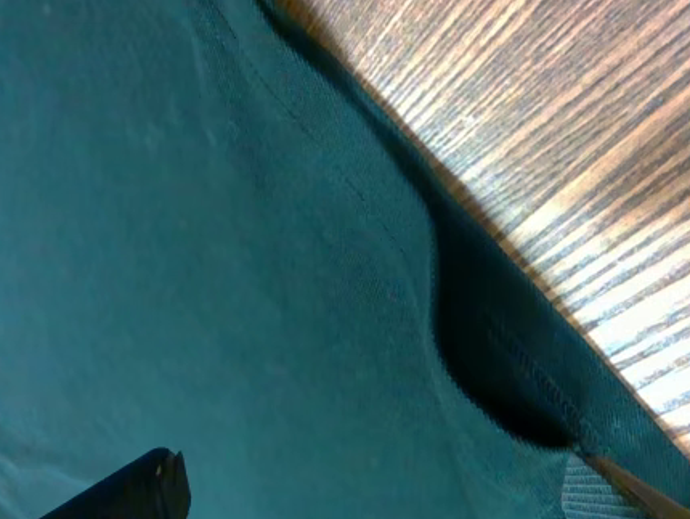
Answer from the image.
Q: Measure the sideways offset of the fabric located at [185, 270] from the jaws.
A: 2.8 inches to the left
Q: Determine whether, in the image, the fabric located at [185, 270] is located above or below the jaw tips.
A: above
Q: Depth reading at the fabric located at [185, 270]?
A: about 7.5 inches
